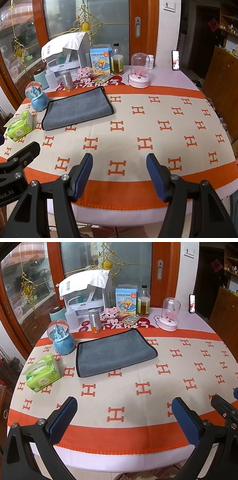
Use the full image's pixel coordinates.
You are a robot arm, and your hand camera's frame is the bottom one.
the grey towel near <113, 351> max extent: 0.297 metres
